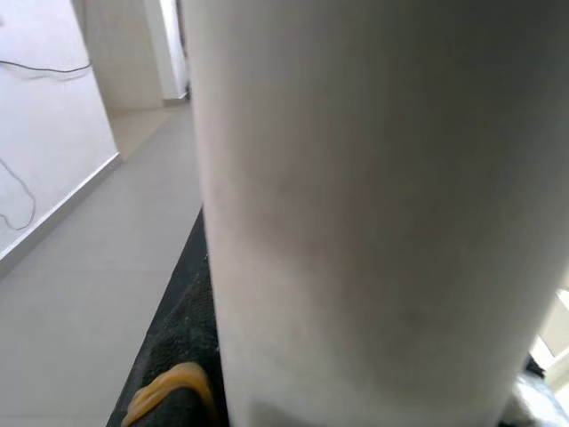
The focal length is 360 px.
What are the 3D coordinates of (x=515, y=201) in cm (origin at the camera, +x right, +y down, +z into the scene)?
(3.0, -0.1, 4.7)

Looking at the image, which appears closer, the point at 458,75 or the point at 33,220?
the point at 458,75

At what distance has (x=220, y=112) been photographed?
0.052 meters

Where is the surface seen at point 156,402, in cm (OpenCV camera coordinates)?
(-2.2, 3.3, 6.1)

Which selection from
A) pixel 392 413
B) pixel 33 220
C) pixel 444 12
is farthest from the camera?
pixel 33 220

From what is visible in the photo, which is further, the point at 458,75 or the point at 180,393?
the point at 180,393

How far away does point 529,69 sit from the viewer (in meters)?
0.041

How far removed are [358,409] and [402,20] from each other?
0.059 m

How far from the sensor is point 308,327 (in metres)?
0.057

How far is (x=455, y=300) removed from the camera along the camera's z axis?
5.2 cm

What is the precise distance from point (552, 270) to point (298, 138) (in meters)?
0.044

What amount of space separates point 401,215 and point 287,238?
1.6 centimetres

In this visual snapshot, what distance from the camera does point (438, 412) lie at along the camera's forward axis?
2.43 inches

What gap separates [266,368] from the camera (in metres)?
0.063

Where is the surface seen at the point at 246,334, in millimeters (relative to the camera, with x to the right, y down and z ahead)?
(-7, 22, 63)

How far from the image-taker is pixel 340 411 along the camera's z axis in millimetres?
62

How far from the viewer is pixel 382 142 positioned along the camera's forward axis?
44 millimetres

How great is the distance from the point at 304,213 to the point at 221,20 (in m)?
0.028

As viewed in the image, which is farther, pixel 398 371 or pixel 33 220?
pixel 33 220

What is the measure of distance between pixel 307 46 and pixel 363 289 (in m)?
0.034

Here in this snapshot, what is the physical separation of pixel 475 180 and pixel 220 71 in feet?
0.120

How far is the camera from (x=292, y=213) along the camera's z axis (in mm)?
51

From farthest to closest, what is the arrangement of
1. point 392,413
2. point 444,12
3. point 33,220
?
point 33,220 → point 392,413 → point 444,12
